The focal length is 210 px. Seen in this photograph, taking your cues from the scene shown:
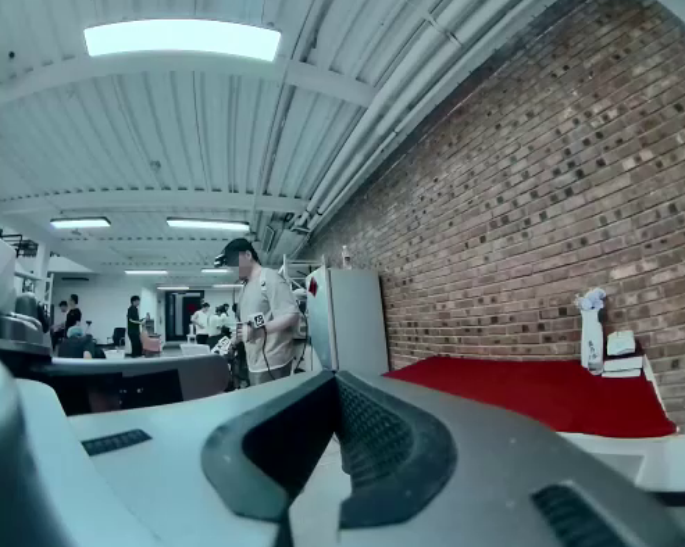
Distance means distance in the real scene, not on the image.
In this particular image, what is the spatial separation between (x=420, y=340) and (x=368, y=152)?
66.42 inches

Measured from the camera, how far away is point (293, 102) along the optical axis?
1527 mm

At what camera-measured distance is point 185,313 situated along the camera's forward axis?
400.0 centimetres

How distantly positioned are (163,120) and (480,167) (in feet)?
8.640

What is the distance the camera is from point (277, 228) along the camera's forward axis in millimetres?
3487

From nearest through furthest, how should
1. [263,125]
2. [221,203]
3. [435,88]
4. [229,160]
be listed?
[435,88] → [263,125] → [229,160] → [221,203]

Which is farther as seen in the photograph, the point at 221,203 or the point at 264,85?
the point at 221,203

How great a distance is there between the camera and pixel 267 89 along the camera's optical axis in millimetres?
1344

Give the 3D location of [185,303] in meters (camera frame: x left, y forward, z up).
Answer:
(3.544, 4.029, -0.687)

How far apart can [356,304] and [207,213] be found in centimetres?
293.9

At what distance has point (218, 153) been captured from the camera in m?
1.931

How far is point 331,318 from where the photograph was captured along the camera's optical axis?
1.657 metres

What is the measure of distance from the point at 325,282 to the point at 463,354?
1.132m

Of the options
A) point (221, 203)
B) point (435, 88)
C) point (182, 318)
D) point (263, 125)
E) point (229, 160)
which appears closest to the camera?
point (435, 88)

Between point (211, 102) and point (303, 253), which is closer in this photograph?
point (211, 102)

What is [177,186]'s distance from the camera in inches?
88.88

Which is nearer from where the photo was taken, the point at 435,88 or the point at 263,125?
the point at 435,88

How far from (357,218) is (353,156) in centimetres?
73.4

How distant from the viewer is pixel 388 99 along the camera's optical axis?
123.3cm

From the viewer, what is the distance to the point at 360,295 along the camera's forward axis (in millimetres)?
1820

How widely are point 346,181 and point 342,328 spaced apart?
151.2 cm

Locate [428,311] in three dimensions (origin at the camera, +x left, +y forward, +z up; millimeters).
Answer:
(-643, 1504, -284)

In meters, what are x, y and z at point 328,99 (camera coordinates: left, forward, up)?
(0.105, 1.548, 1.550)
